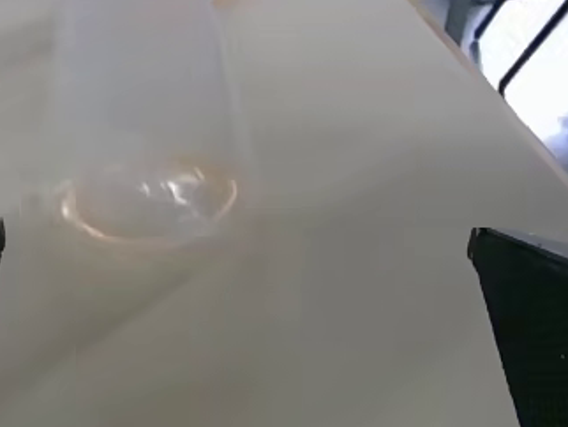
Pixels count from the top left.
At what distance from the camera does the spot at pixel <251, 209> appear?
10.6 inches
At what distance from the camera does the spot at pixel <228, 198> appear?
10.8 inches
At what distance from the camera does the spot at pixel <433, 34> appear?
17.6 inches
